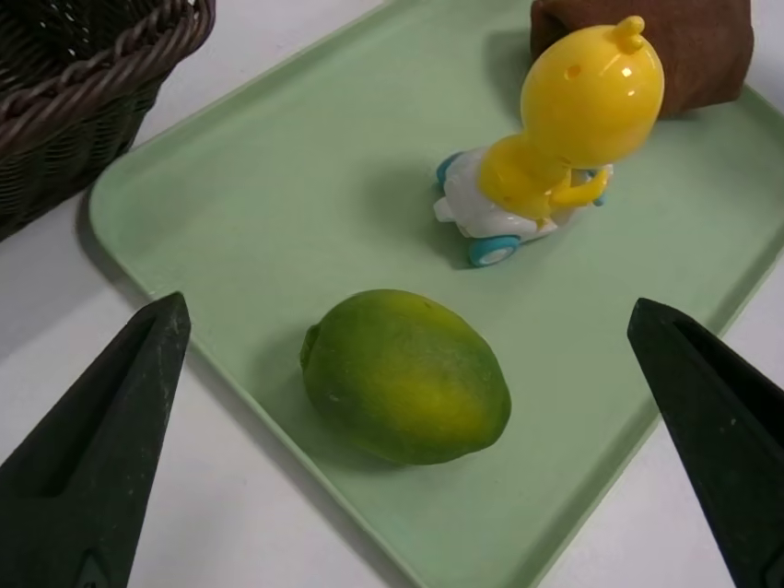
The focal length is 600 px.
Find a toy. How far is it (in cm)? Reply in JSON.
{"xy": [516, 182], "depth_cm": 27.1}
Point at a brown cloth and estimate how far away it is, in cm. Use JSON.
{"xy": [696, 33], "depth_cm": 32.1}
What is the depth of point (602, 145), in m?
0.23
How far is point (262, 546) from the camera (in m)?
0.24
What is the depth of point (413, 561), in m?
0.25
